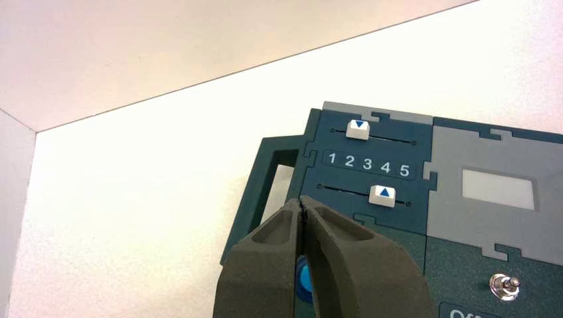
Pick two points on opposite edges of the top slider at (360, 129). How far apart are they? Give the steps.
Real size ≈ 1.9 cm
Edge pixels: (347, 127), (369, 131)
Apparent size = √((369 - 347)² + (131 - 127)²) = 22 px
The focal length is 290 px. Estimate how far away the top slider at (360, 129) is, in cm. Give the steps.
Distance from the camera = focal length × real size / apparent size = 290 × 1.9 / 22 = 25.0 cm
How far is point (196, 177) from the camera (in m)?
0.363
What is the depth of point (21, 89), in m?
0.373
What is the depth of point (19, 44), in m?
0.328
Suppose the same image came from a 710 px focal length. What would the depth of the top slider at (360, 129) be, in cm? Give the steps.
Distance from the camera = focal length × real size / apparent size = 710 × 1.9 / 22 = 61.3 cm
